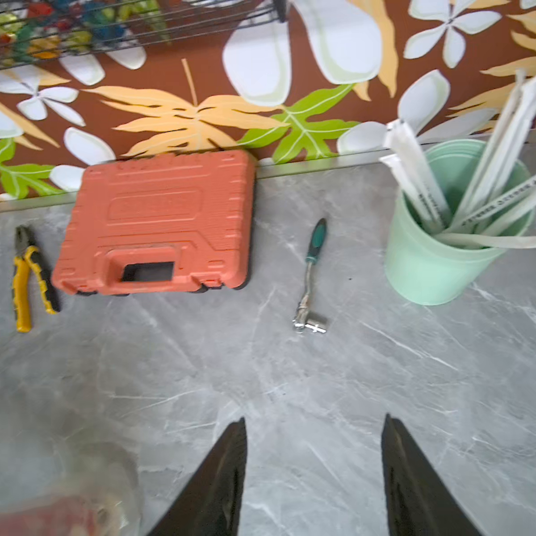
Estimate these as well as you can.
[INFO] the green handle at 318,235 side-to-side offset relative to the gripper (millimeters; count right as positive): +13
[INFO] forward gap from fingertips along the tool axis to the green cup (millimeters): 193
[INFO] the green cup offset from gripper (L/R) (millimeters; positive means right): +117
[INFO] TCP to the green handle at 318,235 along tool axis (millimeters): 323
